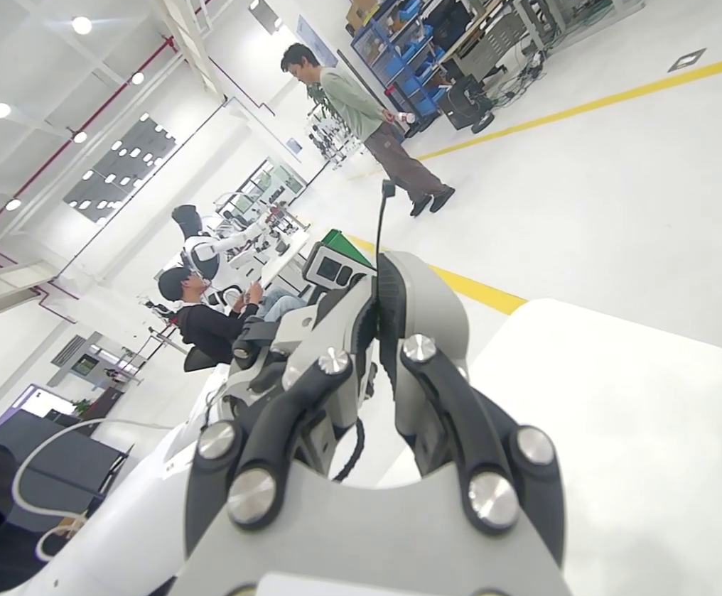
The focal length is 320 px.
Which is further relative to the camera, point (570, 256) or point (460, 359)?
point (570, 256)

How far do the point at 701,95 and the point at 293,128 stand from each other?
20.892 feet

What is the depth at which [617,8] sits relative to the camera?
2.255 metres

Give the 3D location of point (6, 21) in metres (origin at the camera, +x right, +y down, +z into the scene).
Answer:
(-4.036, -3.157, 3.512)

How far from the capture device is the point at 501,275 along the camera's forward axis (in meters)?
1.563

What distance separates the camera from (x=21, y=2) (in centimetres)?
348.1

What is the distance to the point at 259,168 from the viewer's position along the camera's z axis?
6.357 m

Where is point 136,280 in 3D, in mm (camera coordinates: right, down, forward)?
(-4157, -362, 6090)

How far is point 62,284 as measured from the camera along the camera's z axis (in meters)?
5.777

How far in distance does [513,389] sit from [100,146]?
763.0 centimetres

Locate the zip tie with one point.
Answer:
(381, 221)

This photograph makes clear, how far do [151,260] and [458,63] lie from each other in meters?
6.039

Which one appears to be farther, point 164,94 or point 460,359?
point 164,94

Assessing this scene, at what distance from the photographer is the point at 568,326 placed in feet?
1.424

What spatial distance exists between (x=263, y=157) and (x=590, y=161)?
6.303 m

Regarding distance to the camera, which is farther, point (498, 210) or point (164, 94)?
point (164, 94)

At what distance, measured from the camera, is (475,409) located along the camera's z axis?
0.239ft

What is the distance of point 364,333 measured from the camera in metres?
0.106
